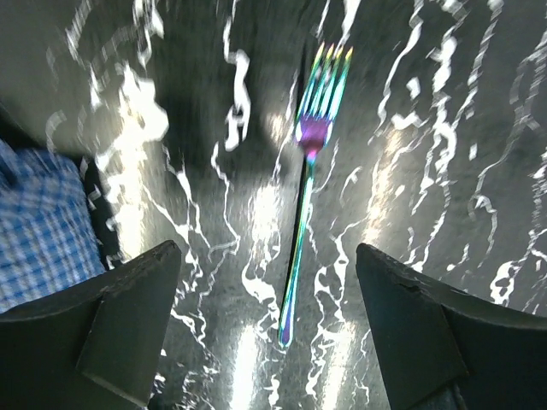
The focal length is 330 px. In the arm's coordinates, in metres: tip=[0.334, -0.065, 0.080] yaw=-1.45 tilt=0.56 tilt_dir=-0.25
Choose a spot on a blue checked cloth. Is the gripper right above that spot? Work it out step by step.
Blue checked cloth: pixel (48, 241)
Spot straight below the gripper: (247, 201)
Gap right in the picture ≈ -0.099 m
Gap up in the picture ≈ 0.002 m
Picture right, in the arm's axes = (cos(yaw), sin(yaw)) = (cos(-1.45), sin(-1.45)) = (0.121, -0.993)
Picture up, in the arm's axes = (-sin(yaw), cos(yaw)) = (0.993, 0.121)
Move = gap right * picture right + gap up * picture up = -0.099 * (0.121, -0.993) + 0.002 * (0.993, 0.121) = (-0.010, 0.099) m
New position = tip + move = (0.334, -0.065) + (-0.010, 0.099) = (0.324, 0.034) m
Distance to move = sqrt((-0.010)^2 + 0.099^2) = 0.100 m
Lined up (within 0.02 m)? 0.100 >= 0.02, so no
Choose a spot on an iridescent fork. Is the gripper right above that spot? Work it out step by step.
Iridescent fork: pixel (320, 104)
Spot straight below the gripper: (247, 201)
Gap right in the picture ≈ 0.044 m
Gap up in the picture ≈ 0.060 m
Picture right, in the arm's axes = (cos(yaw), sin(yaw)) = (cos(-1.45), sin(-1.45)) = (0.121, -0.993)
Picture up, in the arm's axes = (-sin(yaw), cos(yaw)) = (0.993, 0.121)
Move = gap right * picture right + gap up * picture up = 0.044 * (0.121, -0.993) + 0.060 * (0.993, 0.121) = (0.065, -0.036) m
New position = tip + move = (0.334, -0.065) + (0.065, -0.036) = (0.399, -0.101) m
Distance to move = sqrt(0.065^2 + (-0.036)^2) = 0.074 m
Lined up (within 0.02 m)? 0.074 >= 0.02, so no
